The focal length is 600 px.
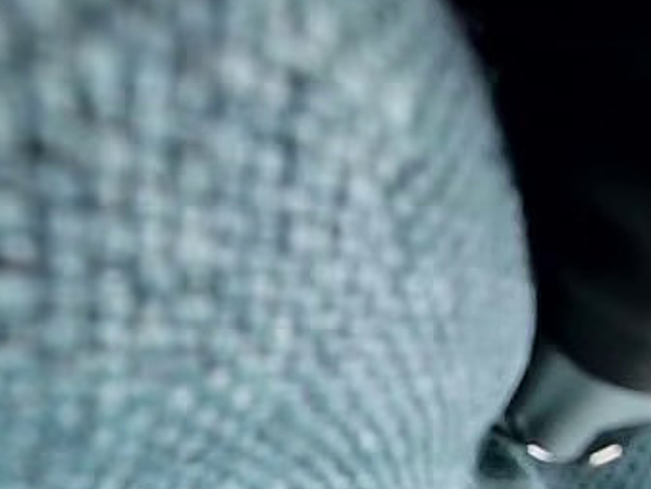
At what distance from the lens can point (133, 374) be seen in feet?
0.181

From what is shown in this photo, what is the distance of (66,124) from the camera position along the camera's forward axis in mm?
52

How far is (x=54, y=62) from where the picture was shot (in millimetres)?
51

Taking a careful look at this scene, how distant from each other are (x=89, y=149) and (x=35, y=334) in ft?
0.050

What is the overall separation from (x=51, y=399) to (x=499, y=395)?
48 mm

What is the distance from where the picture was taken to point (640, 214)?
60 mm

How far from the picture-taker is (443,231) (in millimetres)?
62

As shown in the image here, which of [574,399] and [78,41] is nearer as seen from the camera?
[78,41]

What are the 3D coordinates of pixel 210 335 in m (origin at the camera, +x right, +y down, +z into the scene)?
(-0.010, 0.008, 0.055)

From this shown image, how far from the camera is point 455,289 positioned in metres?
0.063

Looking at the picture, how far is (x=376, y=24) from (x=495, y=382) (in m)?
0.042

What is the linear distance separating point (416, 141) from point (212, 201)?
2.0 cm

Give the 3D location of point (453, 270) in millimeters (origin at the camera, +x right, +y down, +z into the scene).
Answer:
(14, 3, 63)

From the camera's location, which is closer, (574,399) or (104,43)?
(104,43)

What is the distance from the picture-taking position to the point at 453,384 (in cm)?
6.6

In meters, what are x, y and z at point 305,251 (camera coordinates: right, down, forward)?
(-0.002, 0.001, 0.056)

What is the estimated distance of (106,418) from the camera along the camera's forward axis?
0.055m

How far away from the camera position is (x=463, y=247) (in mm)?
64
